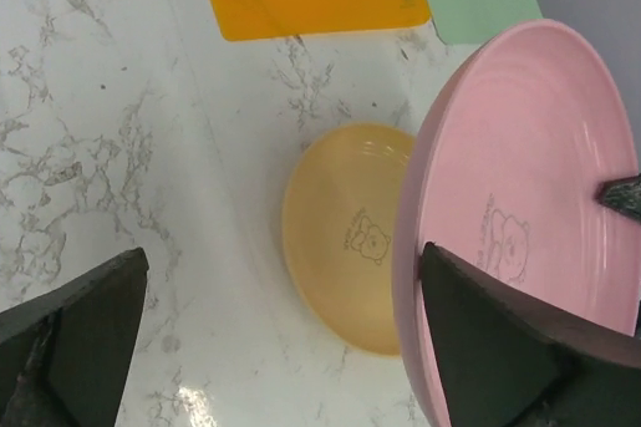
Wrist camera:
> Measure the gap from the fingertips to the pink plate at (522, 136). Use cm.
14.9
